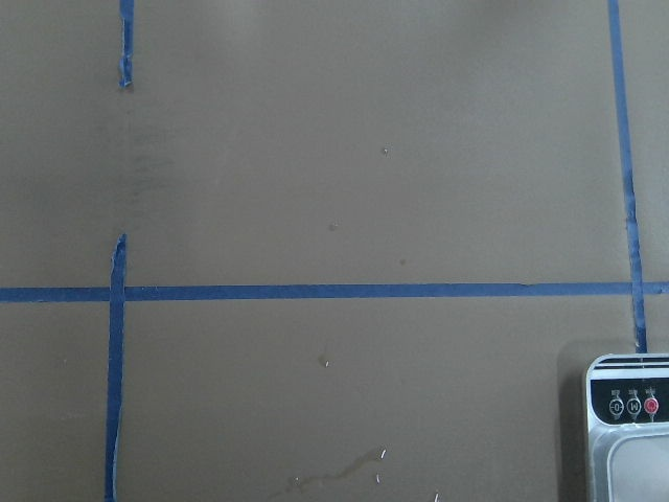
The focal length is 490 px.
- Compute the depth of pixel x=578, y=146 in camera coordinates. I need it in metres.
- I'd estimate 0.400 metres.
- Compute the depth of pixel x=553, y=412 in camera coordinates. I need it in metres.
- I'd estimate 0.375 metres.
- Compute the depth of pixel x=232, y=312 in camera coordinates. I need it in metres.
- I'd estimate 0.348 metres.
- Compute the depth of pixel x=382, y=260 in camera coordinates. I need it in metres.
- I'd estimate 0.368 metres.
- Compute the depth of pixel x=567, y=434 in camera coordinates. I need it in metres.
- I'd estimate 0.375 metres.
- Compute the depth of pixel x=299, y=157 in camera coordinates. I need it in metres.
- I'd estimate 0.366 metres.
